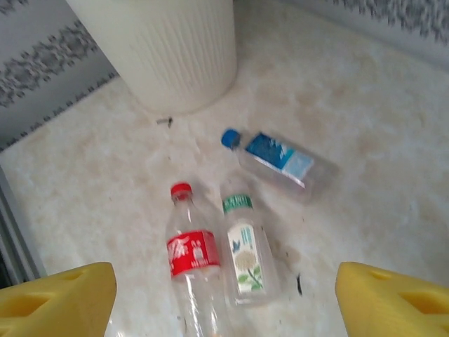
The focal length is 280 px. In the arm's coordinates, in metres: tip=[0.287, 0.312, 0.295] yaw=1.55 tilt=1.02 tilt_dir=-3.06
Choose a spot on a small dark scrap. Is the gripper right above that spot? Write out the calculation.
Small dark scrap: at (298, 281)
Where the gripper would land: (265, 323)
Gap right in the picture ≈ 0.046 m
Gap up in the picture ≈ 0.046 m
Picture right, in the arm's axes = (cos(yaw), sin(yaw)) = (cos(1.55), sin(1.55)) = (0.021, 1.000)
Picture up, in the arm's axes = (-sin(yaw), cos(yaw)) = (-1.000, 0.021)
Move = gap right × picture right + gap up × picture up = 0.046 × (0.021, 1.000) + 0.046 × (-1.000, 0.021) = (-0.045, 0.047) m
New position = tip + move = (0.287, 0.312) + (-0.045, 0.047) = (0.242, 0.359) m
Distance to move = √((-0.045)² + 0.047²) = 0.065 m
Lined up (within 0.02 m)? 0.065 ≥ 0.02, so no
